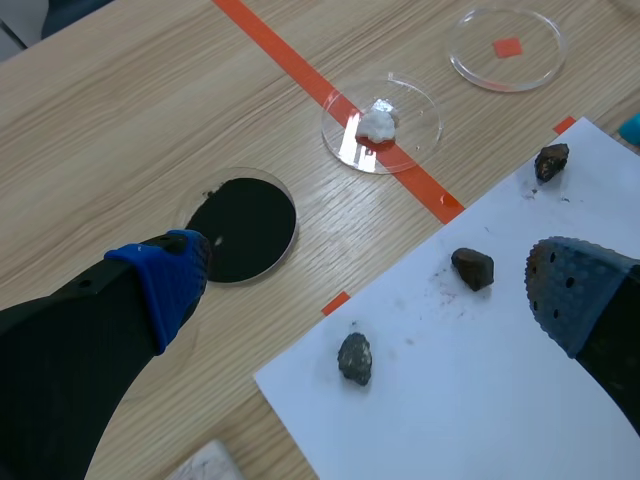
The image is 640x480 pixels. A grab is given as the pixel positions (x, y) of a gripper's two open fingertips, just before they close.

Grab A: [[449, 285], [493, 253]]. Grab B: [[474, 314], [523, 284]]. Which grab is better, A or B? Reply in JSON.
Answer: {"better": "A", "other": "misses"}

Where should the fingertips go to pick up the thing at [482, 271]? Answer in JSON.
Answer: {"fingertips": [[445, 285], [496, 252]]}

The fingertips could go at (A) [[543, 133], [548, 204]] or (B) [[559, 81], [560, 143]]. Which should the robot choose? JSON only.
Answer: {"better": "A", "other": "misses"}

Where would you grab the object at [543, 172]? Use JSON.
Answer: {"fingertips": [[518, 162], [576, 172]]}

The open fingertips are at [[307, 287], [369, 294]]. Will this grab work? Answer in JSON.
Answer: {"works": false, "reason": "misses"}

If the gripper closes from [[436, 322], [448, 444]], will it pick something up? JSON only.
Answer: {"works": false, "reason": "misses"}

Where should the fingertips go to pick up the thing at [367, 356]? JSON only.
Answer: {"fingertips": [[321, 359], [389, 362]]}

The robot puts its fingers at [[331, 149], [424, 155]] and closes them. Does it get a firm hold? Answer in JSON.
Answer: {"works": false, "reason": "slips"}

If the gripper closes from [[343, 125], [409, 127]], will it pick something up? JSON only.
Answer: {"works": true}

